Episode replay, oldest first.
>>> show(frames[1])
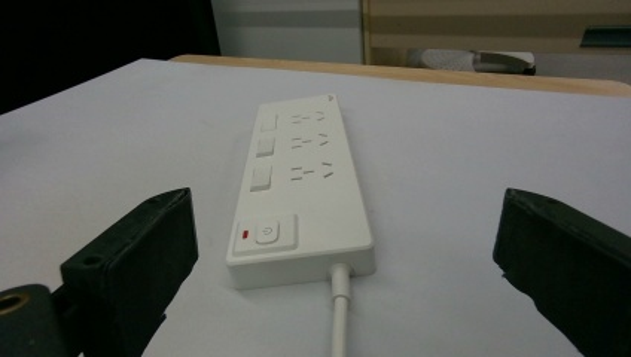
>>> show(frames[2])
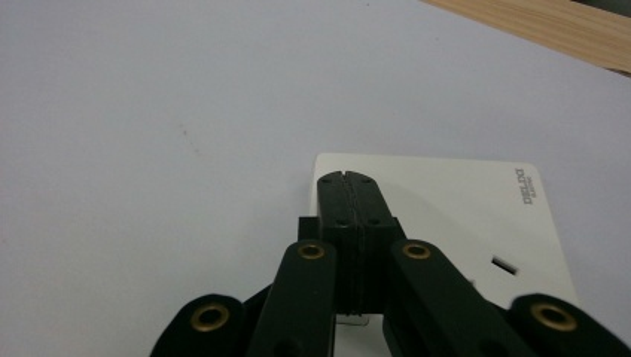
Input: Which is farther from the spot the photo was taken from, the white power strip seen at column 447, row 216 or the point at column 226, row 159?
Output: the point at column 226, row 159
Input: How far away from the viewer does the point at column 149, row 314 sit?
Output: 12.3 centimeters
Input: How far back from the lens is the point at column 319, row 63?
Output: 19.4 centimeters
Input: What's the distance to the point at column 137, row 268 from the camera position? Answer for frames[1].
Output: 6.7 centimeters
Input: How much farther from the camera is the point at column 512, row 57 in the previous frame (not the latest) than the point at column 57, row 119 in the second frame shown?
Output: 153.7 centimeters
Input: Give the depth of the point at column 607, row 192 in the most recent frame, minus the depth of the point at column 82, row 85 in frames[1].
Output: -45.1 centimeters
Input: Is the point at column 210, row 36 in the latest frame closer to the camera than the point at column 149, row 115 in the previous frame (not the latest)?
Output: yes
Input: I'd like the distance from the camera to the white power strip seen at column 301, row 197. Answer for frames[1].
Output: 21.9 centimeters
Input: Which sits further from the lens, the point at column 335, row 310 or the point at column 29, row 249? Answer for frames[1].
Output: the point at column 29, row 249
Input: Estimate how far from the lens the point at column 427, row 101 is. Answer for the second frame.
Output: 17.3 centimeters
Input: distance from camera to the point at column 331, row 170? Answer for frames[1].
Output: 23.9 centimeters
